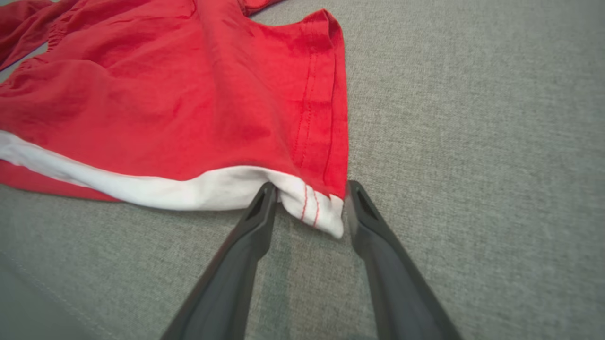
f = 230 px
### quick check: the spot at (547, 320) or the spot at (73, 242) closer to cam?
The spot at (547, 320).

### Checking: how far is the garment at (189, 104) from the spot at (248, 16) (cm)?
~9.9 cm.

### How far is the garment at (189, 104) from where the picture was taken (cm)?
~15.2 cm.

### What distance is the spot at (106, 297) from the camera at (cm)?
~11.1 cm.

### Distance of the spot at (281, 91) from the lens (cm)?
~14.3 cm.

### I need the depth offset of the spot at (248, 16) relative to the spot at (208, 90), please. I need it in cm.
~3.9 cm.

